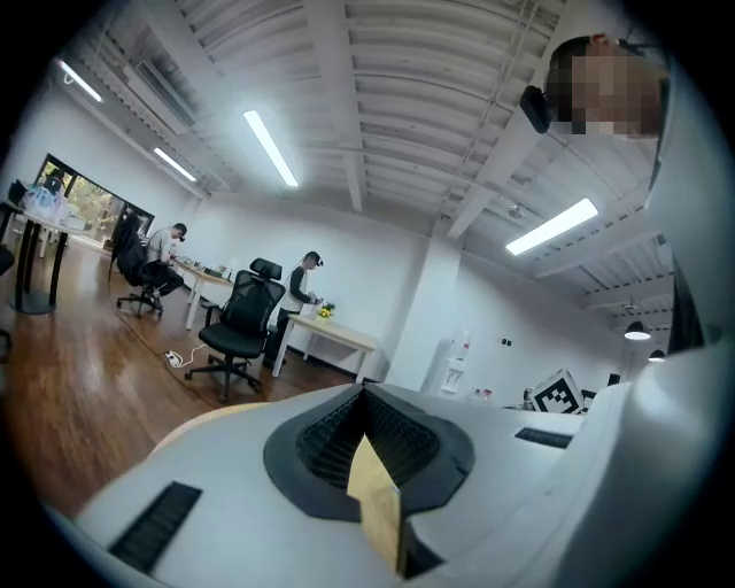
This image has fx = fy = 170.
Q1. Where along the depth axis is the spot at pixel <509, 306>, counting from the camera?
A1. Somewhere near 243.8 cm.

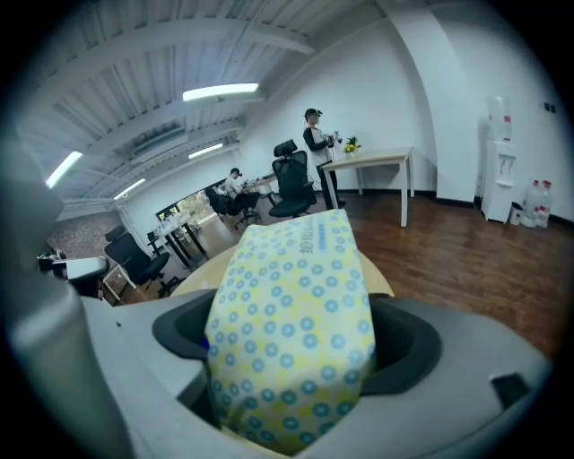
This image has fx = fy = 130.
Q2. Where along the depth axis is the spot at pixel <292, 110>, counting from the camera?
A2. Somewhere near 228.5 cm.

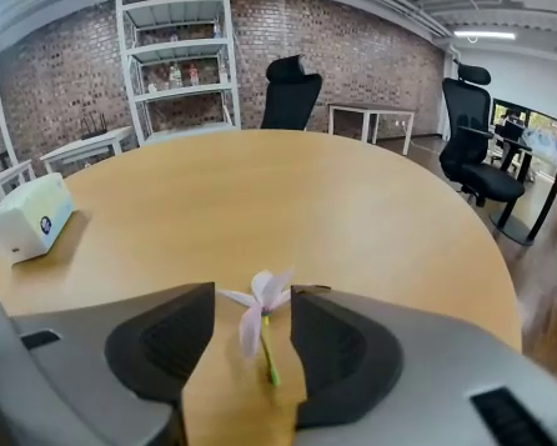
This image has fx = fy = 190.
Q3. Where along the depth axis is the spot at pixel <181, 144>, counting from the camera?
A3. Somewhere near 59.6 cm.

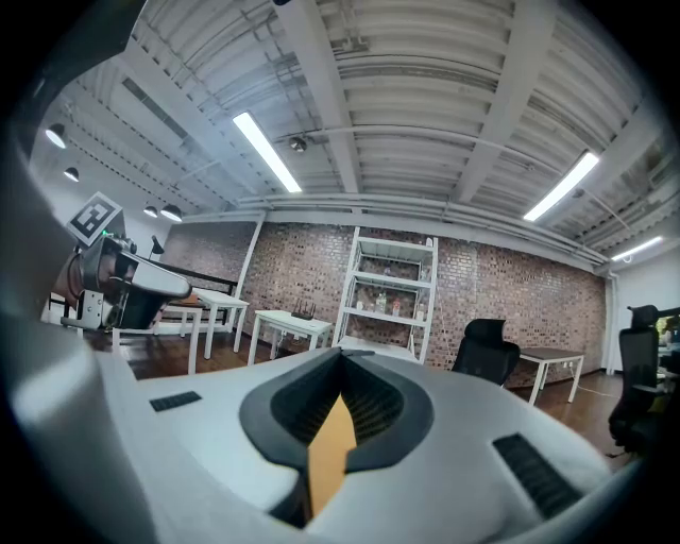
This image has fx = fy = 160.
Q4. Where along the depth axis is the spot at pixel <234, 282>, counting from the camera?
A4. Somewhere near 275.8 cm.

